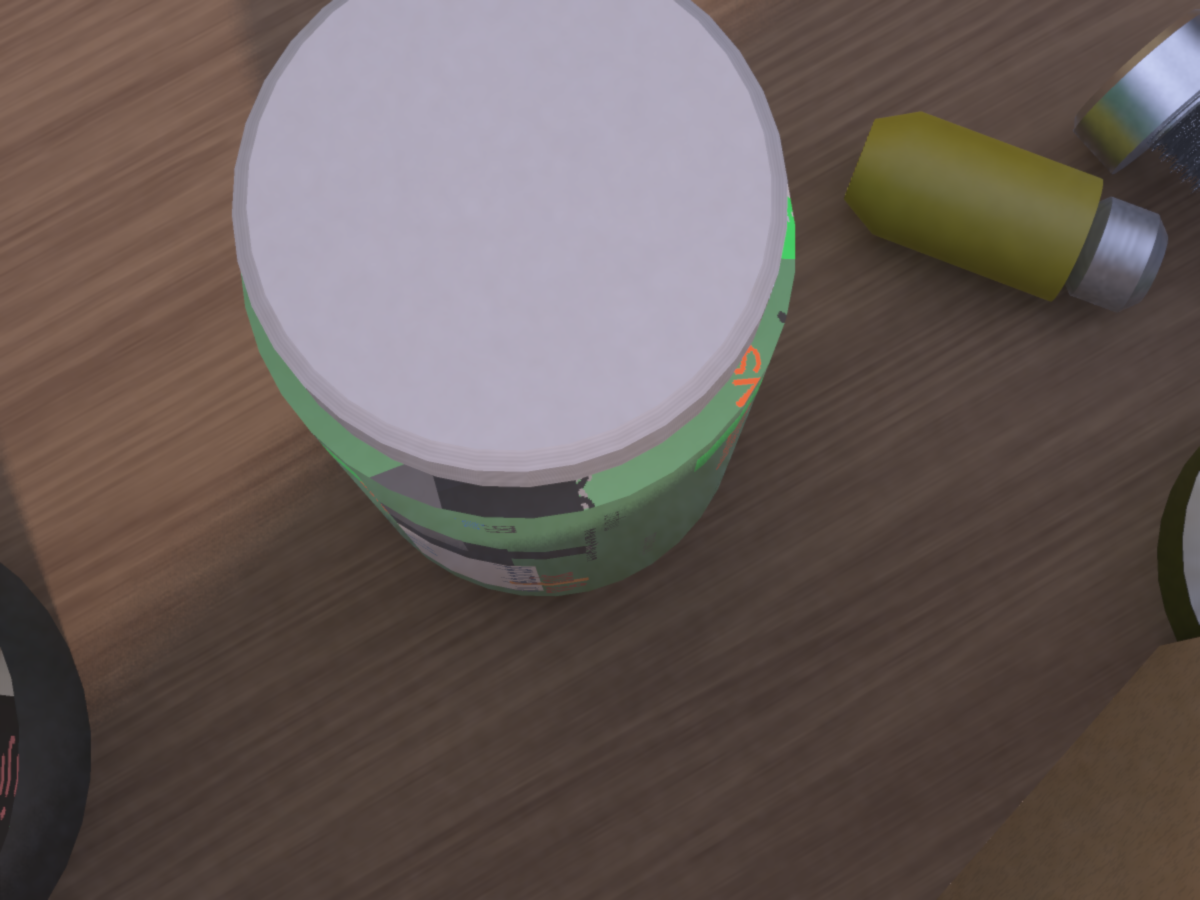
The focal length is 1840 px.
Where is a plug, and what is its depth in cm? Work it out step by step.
Position in the image: (1003, 212)
Edge pixels: (859, 158), (1157, 270)
Span in the image = sqrt((1157 - 859)^2 + (270 - 158)^2) = 318 px
True span ≈ 5.4 cm
Distance = focal length * true span / span in the image = 1840 * 5.4 / 318 = 31.2 cm
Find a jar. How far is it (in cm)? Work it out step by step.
Position in the image: (518, 270)
Edge pixels: (244, 298), (789, 298)
Span in the image = 789 - 244 = 545 px
True span ≈ 6.4 cm
Distance = focal length * true span / span in the image = 1840 * 6.4 / 545 = 21.6 cm
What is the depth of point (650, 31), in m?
0.206
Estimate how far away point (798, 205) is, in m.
0.333
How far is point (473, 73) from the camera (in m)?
0.205
